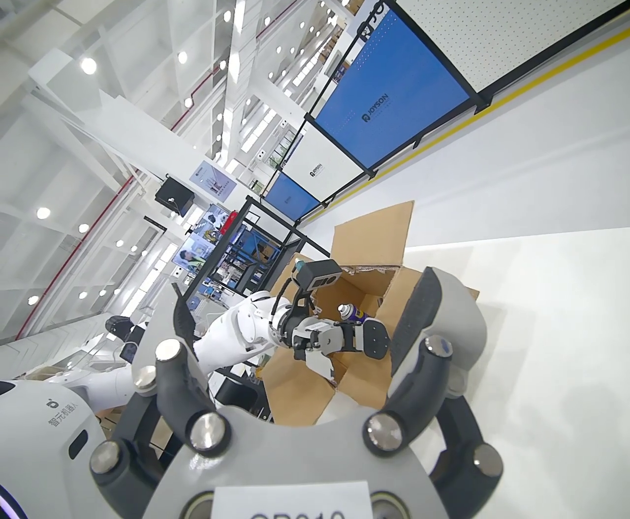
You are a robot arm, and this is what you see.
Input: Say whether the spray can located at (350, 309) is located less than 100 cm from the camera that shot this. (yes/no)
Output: yes
